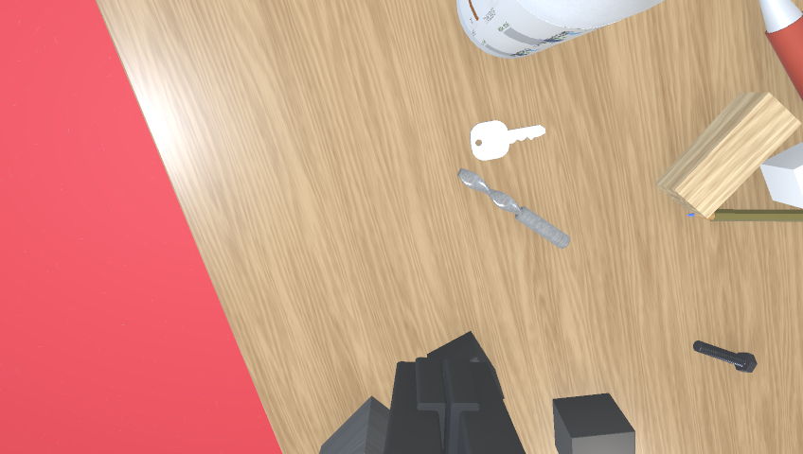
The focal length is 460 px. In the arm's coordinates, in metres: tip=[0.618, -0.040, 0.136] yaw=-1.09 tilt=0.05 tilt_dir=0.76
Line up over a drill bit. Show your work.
Drill bit: at (514, 208)
Going straight down, the gripper lands at: (420, 209)
Offset right in the picture: about 0.059 m
Offset up in the picture: about 0.003 m
Picture right, in the arm's axes = (cos(yaw), sin(yaw)) = (cos(-1.09), sin(-1.09)) = (0.462, -0.887)
Picture up, in the arm's axes = (-sin(yaw), cos(yaw)) = (0.887, 0.462)
Move = offset right * picture right + offset up * picture up = 0.059 * (0.462, -0.887) + 0.003 * (0.887, 0.462) = (0.030, -0.051) m
Target = tip + move = (0.618, -0.040) + (0.030, -0.051) = (0.648, -0.091) m
Distance to move = sqrt(0.030^2 + (-0.051)^2) = 0.059 m
Lined up before the move (within 0.02 m)? 0.059 >= 0.02, so no
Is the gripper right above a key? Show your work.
Key: at (498, 138)
Going straight down, the gripper lands at: (420, 209)
Offset right in the picture: about 0.046 m
Offset up in the picture: about 0.046 m
Picture right, in the arm's axes = (cos(yaw), sin(yaw)) = (cos(-1.09), sin(-1.09)) = (0.462, -0.887)
Picture up, in the arm's axes = (-sin(yaw), cos(yaw)) = (0.887, 0.462)
Move = offset right * picture right + offset up * picture up = 0.046 * (0.462, -0.887) + 0.046 * (0.887, 0.462) = (0.062, -0.020) m
Target = tip + move = (0.618, -0.040) + (0.062, -0.020) = (0.680, -0.060) m
Distance to move = sqrt(0.062^2 + (-0.020)^2) = 0.065 m
Lined up (within 0.02 m)? 0.065 >= 0.02, so no
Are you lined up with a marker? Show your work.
Marker: at (786, 37)
Going straight down, the gripper lands at: (420, 209)
Offset right in the picture: about 0.199 m
Offset up in the picture: about 0.103 m
Picture right, in the arm's axes = (cos(yaw), sin(yaw)) = (cos(-1.09), sin(-1.09)) = (0.462, -0.887)
Picture up, in the arm's axes = (-sin(yaw), cos(yaw)) = (0.887, 0.462)
Move = offset right * picture right + offset up * picture up = 0.199 * (0.462, -0.887) + 0.103 * (0.887, 0.462) = (0.183, -0.129) m
Target = tip + move = (0.618, -0.040) + (0.183, -0.129) = (0.801, -0.169) m
Distance to move = sqrt(0.183^2 + (-0.129)^2) = 0.224 m
Lined up (within 0.02 m)? 0.224 >= 0.02, so no
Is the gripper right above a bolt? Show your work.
Bolt: at (737, 359)
Going straight down, the gripper lands at: (420, 209)
Offset right in the picture: about 0.217 m
Offset up in the picture: about -0.102 m
Picture right, in the arm's axes = (cos(yaw), sin(yaw)) = (cos(-1.09), sin(-1.09)) = (0.462, -0.887)
Picture up, in the arm's axes = (-sin(yaw), cos(yaw)) = (0.887, 0.462)
Move = offset right * picture right + offset up * picture up = 0.217 * (0.462, -0.887) + (-0.102) * (0.887, 0.462) = (0.010, -0.240) m
Target = tip + move = (0.618, -0.040) + (0.010, -0.240) = (0.628, -0.280) m
Distance to move = sqrt(0.010^2 + (-0.240)^2) = 0.240 m
Lined up (within 0.02 m)? 0.240 >= 0.02, so no
